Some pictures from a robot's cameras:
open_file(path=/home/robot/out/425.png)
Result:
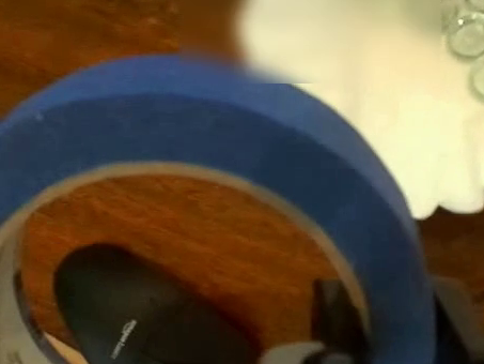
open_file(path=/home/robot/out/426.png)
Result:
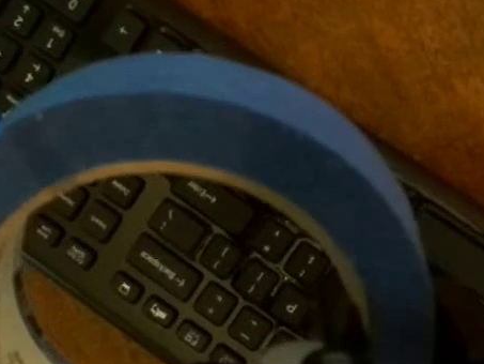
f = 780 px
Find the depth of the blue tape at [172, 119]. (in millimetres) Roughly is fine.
Roughly 132 millimetres
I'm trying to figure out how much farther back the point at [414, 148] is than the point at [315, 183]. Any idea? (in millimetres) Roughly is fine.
Roughly 217 millimetres
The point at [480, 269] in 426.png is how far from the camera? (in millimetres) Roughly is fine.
Roughly 332 millimetres
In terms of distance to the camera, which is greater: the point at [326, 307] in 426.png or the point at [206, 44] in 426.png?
The point at [206, 44] in 426.png
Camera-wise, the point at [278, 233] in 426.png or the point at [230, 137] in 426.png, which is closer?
The point at [230, 137] in 426.png
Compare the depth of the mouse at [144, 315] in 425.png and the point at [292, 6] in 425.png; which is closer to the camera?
The point at [292, 6] in 425.png
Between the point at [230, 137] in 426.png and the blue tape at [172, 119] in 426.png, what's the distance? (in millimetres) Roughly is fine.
Roughly 10 millimetres
